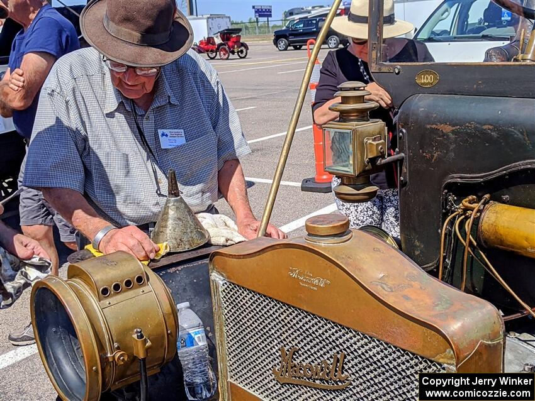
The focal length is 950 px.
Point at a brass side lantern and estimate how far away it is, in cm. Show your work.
Pixel: (354, 144)
Endpoints: (353, 81), (355, 202)
Size in the image = sqrt((355 - 353)^2 + (202 - 81)^2) = 121 px
Real size: about 29.7 cm
Distance from the camera = focal length * real size / size in the image = 950 * 29.7 / 121 = 233.2 cm
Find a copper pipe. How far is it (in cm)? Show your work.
Pixel: (468, 235)
Endpoints: (461, 289), (484, 195)
Size in the image = sqrt((484 - 461)^2 + (289 - 195)^2) = 97 px
Real size: about 22.7 cm
Distance from the camera = focal length * real size / size in the image = 950 * 22.7 / 97 = 222.3 cm
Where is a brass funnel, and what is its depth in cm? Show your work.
Pixel: (178, 222)
Endpoints: (169, 170), (185, 250)
Size in the image = sqrt((185 - 169)^2 + (250 - 170)^2) = 82 px
Real size: about 23.9 cm
Distance from the camera = focal length * real size / size in the image = 950 * 23.9 / 82 = 276.9 cm
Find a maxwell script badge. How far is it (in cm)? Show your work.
Pixel: (311, 371)
Endpoints: (274, 366), (350, 379)
Size in the image = sqrt((350 - 274)^2 + (379 - 366)^2) = 77 px
Real size: about 17.3 cm
Distance from the camera = focal length * real size / size in the image = 950 * 17.3 / 77 = 213.4 cm
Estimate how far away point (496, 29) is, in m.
2.490
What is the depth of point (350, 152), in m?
2.320
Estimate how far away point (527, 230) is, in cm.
210.3
